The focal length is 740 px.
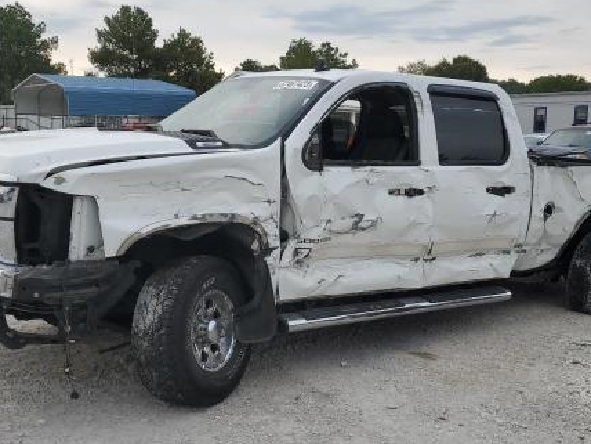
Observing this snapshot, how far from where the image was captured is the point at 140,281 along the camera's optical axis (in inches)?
178

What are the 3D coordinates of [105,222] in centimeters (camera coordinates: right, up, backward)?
(-97, 0, -382)

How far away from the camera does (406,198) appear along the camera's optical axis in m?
5.19

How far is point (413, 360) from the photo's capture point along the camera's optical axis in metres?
5.39

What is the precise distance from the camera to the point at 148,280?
4.20m

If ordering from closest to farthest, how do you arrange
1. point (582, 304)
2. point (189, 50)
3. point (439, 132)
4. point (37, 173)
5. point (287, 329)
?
point (37, 173) < point (287, 329) < point (439, 132) < point (582, 304) < point (189, 50)

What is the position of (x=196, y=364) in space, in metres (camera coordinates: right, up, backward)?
(-0.56, -0.81, -4.18)

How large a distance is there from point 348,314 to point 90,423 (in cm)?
175

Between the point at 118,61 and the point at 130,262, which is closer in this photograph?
the point at 130,262

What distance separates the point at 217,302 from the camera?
14.3 feet

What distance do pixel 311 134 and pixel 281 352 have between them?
1738 mm

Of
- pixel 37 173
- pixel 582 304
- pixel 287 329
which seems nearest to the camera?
pixel 37 173

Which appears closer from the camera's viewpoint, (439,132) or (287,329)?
(287,329)

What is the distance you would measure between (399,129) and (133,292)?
2.28 meters

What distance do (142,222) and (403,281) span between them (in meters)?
2.18

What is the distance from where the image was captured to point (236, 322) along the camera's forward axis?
4452 mm

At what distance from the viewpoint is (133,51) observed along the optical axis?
6736 cm

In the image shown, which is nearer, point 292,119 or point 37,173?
point 37,173

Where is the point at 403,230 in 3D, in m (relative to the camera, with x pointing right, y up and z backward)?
(0.76, -0.06, -5.21)

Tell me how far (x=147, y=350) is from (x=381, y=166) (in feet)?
6.73

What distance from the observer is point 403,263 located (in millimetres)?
5337

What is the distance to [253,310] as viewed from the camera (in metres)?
4.47

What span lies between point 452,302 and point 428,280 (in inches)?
10.7
